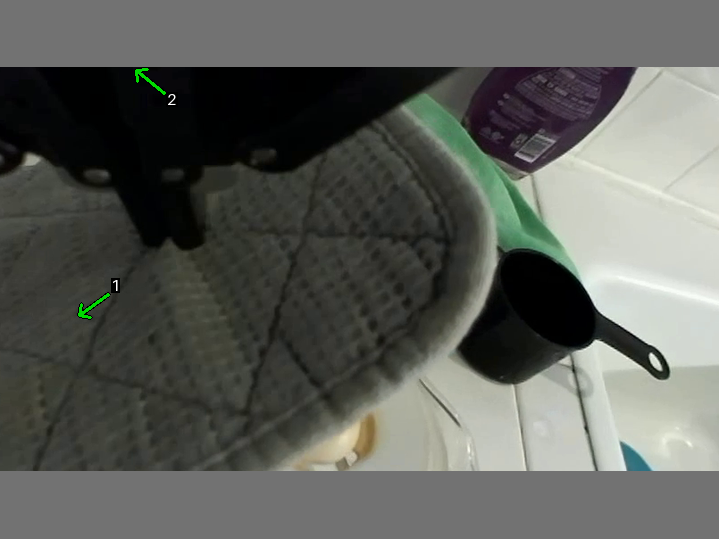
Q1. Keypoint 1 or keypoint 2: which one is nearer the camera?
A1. Keypoint 2

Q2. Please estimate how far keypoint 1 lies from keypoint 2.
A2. 0.084 m

